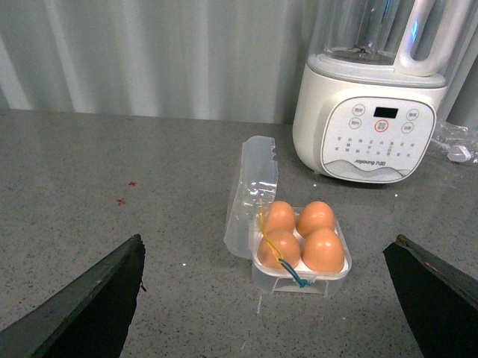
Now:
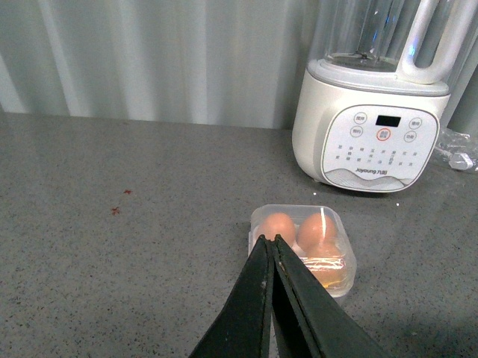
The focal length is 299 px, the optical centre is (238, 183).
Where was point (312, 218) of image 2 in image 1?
[312, 206]
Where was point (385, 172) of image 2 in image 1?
[384, 163]
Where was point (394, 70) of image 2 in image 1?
[392, 63]
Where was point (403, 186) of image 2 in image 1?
[401, 177]
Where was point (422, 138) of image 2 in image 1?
[419, 129]
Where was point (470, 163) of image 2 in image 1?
[468, 155]
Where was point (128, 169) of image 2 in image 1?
[132, 163]
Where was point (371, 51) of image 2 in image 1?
[369, 45]
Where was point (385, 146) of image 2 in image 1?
[383, 137]
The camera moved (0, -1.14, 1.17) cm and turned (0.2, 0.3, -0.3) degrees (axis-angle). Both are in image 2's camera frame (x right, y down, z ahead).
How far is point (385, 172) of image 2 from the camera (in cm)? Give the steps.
Same point in image 1: (384, 163)
Lens distortion: small
With the camera's turn undone = (384, 163) rotated by (-0.2, -0.3, 0.3) degrees = (382, 165)
Shift in y = 165 - 172 = -7 px, too small to triangulate
Estimated depth ≈ 43.5 cm
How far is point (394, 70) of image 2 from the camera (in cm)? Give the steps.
Same point in image 1: (392, 63)
Lens distortion: small
With the camera's turn undone = (392, 63) rotated by (-0.2, -0.3, 0.3) degrees = (390, 65)
Shift in y = 65 - 70 = -5 px, too small to triangulate
Estimated depth ≈ 42.9 cm
